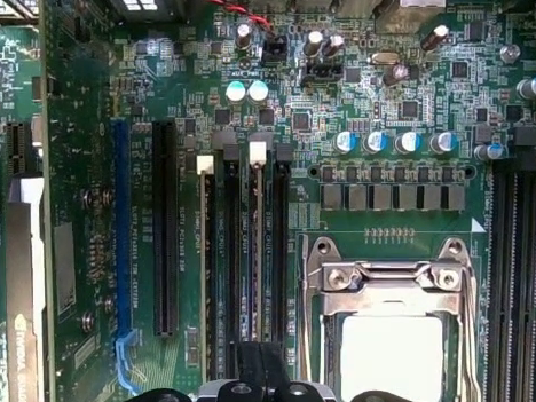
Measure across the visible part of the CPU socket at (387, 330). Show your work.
Actual span ≈ 7.5 cm
Edges: (299, 329), (474, 331)
Apparent span = √((474 - 299)² + (331 - 329)²) = 175 px
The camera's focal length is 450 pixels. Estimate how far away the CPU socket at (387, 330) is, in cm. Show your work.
Distance from the camera = focal length · actual span / apparent span = 450 · 7.5 / 175 = 19.3 cm
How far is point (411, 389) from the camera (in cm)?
19.0
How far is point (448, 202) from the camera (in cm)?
18.7
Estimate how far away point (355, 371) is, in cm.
19.0
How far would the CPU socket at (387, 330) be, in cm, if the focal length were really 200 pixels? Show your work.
Distance from the camera = focal length · actual span / apparent span = 200 · 7.5 / 175 = 8.6 cm
